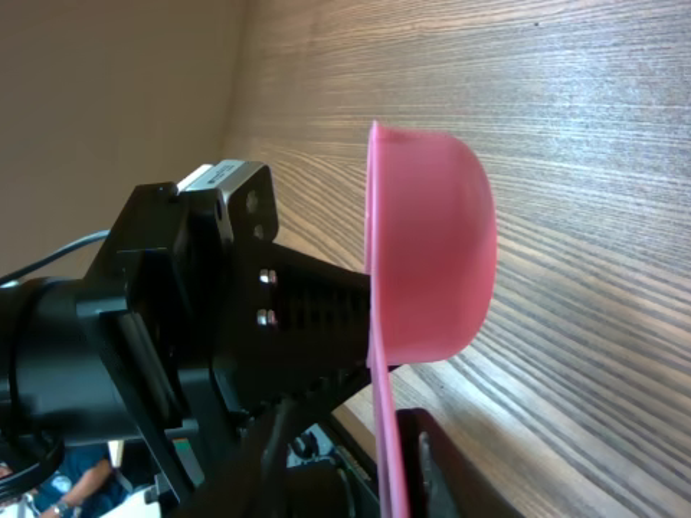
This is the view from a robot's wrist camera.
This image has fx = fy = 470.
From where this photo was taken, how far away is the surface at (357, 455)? Roughly 401 mm.
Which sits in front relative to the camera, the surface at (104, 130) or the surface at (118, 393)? The surface at (118, 393), I think.
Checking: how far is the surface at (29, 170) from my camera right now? Approximately 672 mm.
